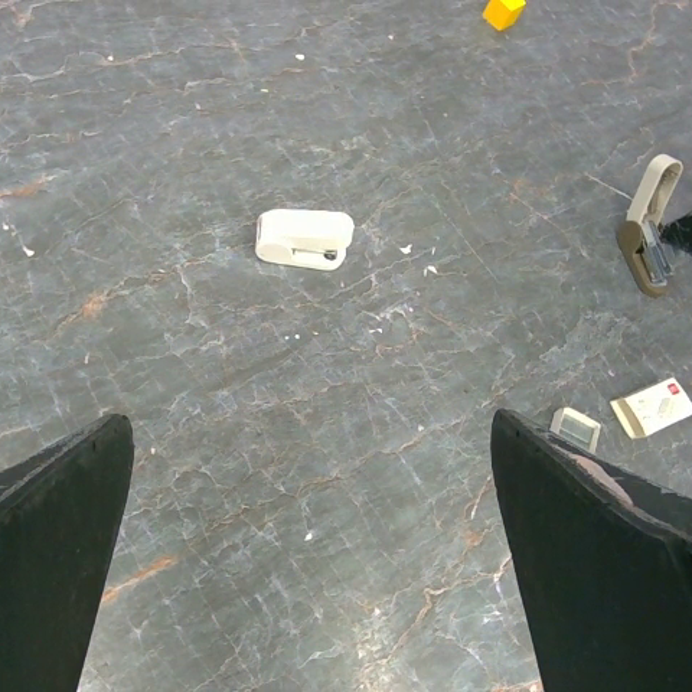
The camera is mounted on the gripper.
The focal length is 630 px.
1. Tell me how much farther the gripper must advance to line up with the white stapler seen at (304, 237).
~9.8 in.
